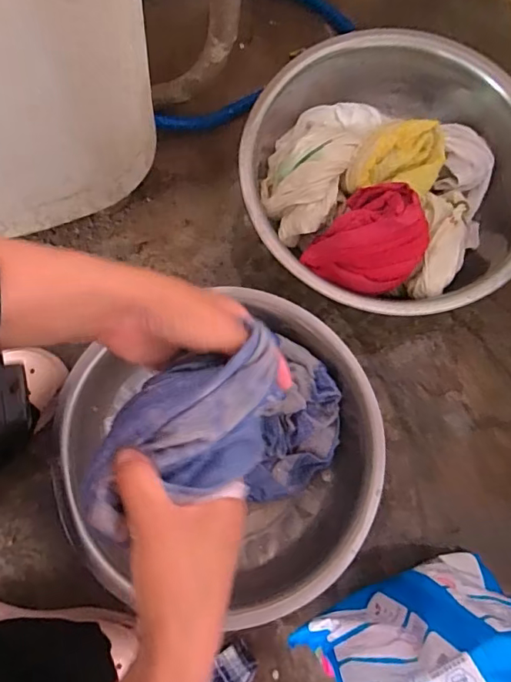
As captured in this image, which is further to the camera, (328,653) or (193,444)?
(328,653)

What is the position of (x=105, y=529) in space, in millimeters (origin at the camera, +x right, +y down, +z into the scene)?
(-78, 98, 250)

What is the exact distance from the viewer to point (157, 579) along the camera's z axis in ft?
0.765

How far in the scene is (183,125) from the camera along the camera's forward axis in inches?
28.26

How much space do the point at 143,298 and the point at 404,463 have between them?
491 millimetres

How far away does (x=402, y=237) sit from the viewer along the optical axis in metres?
0.565

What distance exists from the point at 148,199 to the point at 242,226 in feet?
0.459

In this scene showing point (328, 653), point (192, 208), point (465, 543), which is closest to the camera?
point (328, 653)

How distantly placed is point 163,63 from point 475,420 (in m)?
0.718

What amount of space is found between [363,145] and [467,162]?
0.472 feet

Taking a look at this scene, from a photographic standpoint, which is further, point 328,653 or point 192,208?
point 192,208

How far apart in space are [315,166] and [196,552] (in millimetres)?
476

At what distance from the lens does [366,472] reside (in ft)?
1.802

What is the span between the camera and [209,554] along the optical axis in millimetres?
245

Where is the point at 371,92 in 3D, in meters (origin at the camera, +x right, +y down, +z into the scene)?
(0.159, -0.344, 0.707)

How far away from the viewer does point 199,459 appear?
0.277m

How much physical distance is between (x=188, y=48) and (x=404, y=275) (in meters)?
0.524

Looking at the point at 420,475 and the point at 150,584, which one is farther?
the point at 420,475

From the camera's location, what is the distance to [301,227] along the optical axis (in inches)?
24.21

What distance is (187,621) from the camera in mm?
226

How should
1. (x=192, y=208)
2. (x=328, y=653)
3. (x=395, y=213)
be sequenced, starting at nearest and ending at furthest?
1. (x=328, y=653)
2. (x=395, y=213)
3. (x=192, y=208)

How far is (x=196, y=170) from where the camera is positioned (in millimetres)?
719

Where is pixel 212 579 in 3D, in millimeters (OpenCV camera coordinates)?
(-22, 117, 238)
